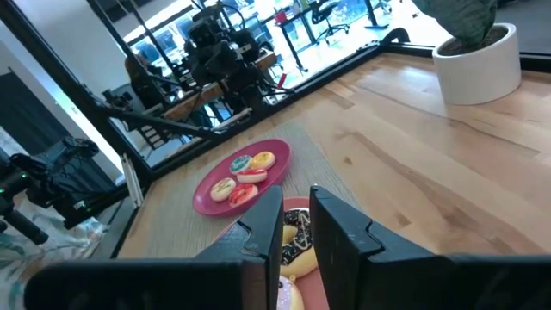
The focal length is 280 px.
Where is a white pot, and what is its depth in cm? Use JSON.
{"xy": [479, 74], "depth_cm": 35.9}
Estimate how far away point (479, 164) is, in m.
0.298
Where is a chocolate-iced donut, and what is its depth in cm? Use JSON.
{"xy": [299, 263], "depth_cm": 26.8}
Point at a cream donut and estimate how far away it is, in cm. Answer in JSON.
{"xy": [251, 176], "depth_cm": 45.7}
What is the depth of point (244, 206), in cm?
42.8
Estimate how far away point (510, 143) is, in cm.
30.0
